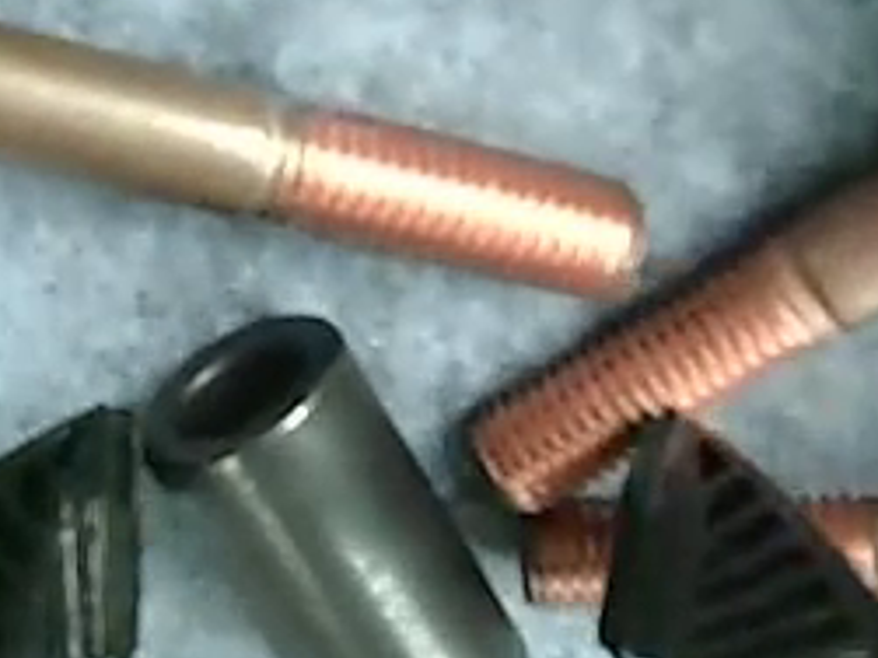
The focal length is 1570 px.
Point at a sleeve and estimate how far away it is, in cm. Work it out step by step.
Location: (334, 544)
Edge pixels: (248, 609), (431, 493)
Apparent size = √((431 − 248)² + (609 − 493)²) = 217 px
Real size ≈ 1.6 cm
Depth = focal length × real size ÷ apparent size = 1570 × 1.6 ÷ 217 = 11.6 cm
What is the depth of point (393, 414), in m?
0.125
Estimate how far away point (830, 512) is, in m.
0.121
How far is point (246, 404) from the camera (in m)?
0.116
